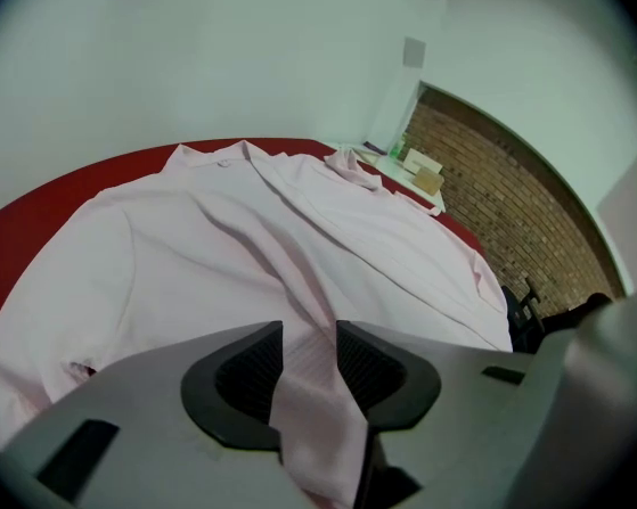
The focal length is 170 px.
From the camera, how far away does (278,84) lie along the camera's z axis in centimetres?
37.5

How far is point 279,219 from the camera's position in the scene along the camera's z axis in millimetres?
204

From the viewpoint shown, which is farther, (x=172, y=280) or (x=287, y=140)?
(x=287, y=140)

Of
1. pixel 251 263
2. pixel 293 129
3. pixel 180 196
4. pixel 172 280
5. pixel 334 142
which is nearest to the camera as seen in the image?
pixel 172 280

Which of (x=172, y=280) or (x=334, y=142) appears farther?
(x=334, y=142)

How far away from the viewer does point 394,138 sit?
1084 millimetres

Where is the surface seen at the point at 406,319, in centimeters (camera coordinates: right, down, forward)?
(9.0, 6.8, 16.5)

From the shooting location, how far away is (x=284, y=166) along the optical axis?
316 mm

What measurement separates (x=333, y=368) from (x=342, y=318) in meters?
0.040

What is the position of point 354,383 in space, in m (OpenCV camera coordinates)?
(0.021, 0.072, 0.085)

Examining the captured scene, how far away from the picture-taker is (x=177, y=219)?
146 millimetres

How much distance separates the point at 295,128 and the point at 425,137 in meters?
1.207

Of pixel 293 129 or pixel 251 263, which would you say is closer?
pixel 251 263

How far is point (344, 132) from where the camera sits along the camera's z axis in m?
0.822

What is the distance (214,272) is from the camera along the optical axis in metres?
0.124

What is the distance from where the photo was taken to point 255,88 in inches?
13.25

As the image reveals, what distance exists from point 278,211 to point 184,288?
0.480 ft

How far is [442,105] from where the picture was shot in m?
0.896

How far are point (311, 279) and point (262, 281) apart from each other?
0.138ft

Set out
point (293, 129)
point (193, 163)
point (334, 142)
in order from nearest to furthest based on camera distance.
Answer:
point (193, 163) < point (293, 129) < point (334, 142)

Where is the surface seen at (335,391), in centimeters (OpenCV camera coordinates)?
(1.2, 9.3, 10.2)

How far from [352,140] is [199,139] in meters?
0.921

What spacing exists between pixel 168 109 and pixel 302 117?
18.69 inches
